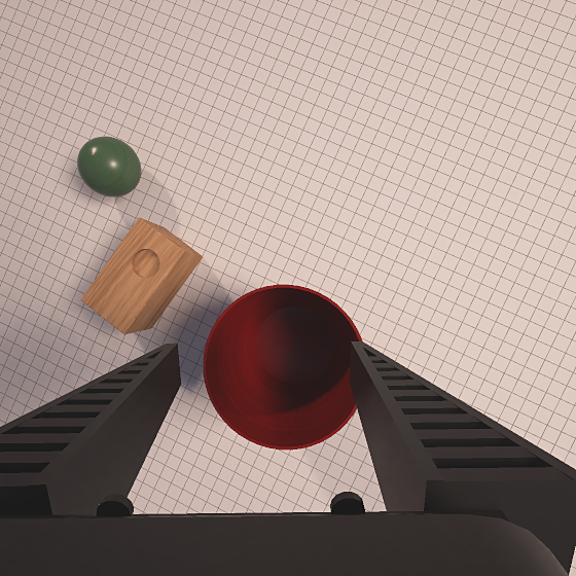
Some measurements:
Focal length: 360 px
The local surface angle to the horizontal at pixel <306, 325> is 0°.
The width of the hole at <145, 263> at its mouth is 0.02 m.
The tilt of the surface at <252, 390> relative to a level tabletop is 79°.
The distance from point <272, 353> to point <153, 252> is 0.10 m.
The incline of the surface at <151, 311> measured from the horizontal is 90°.
